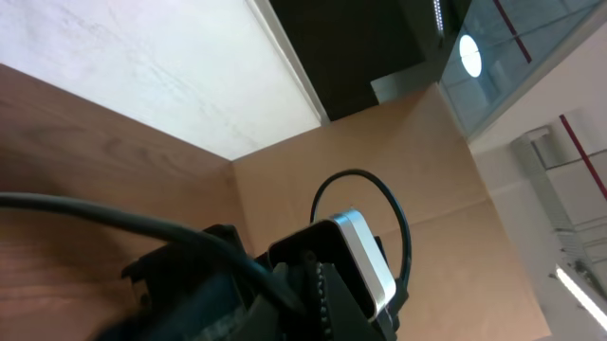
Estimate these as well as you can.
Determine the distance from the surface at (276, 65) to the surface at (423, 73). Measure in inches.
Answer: 23.4 in
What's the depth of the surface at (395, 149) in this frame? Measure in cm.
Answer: 100.6 cm
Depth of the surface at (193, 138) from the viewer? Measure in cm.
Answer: 86.0 cm
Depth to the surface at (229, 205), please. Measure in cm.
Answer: 100.3 cm
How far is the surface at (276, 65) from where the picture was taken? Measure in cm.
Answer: 65.6 cm
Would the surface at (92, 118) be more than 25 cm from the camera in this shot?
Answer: Yes
